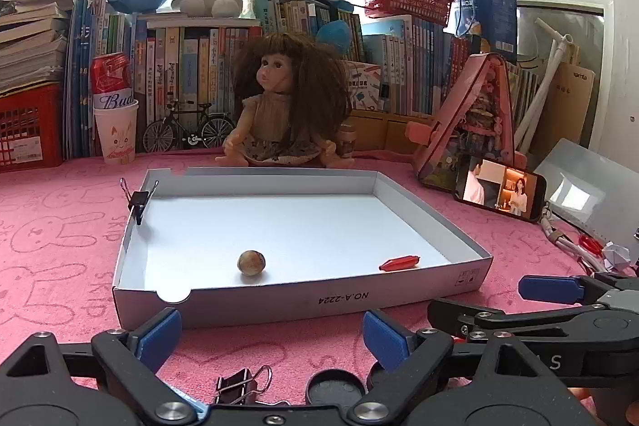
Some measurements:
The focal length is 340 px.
Pretend the robot grabs the doll and brings it to the phone. Does the gripper carry it left or right in the frame?
right
I need the image direction: is the phone up or down from the small round brown nut in this shot?
up
In the picture, would the black binder clip at 138,199 be moved right or left to get to the phone?
right
Is it left or right that the white cardboard tray at 434,227 needs to move in order to be horizontally centred in the image?
left
